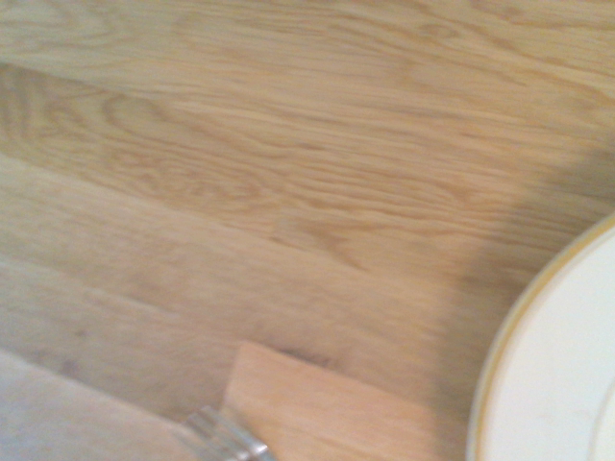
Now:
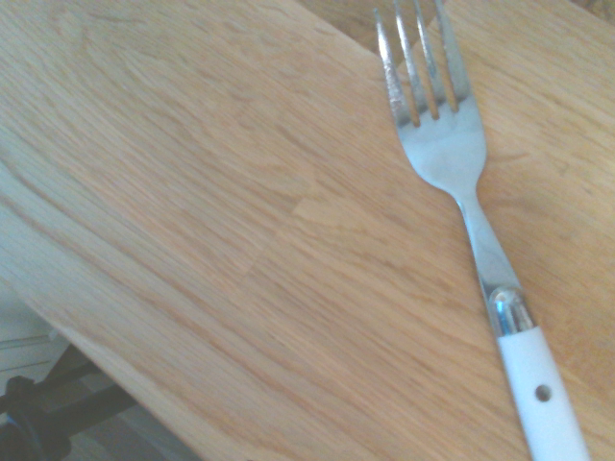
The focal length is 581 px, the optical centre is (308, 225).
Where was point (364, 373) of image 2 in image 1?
out of view
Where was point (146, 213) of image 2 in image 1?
out of view
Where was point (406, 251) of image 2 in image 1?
out of view
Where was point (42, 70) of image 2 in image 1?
out of view
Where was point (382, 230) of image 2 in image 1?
out of view
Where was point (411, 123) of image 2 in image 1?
out of view
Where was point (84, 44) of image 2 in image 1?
out of view
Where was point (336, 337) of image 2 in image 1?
out of view
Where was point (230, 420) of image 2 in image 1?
out of view
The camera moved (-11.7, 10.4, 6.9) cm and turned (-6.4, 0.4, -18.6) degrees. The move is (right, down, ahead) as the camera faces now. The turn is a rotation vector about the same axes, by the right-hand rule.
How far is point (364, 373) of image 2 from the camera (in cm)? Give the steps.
In image 1: out of view, so can't triangulate
Depth by eye ~ 19.9 cm
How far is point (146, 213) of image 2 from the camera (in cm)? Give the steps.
In image 1: out of view, so can't triangulate
Depth by eye ~ 21.6 cm
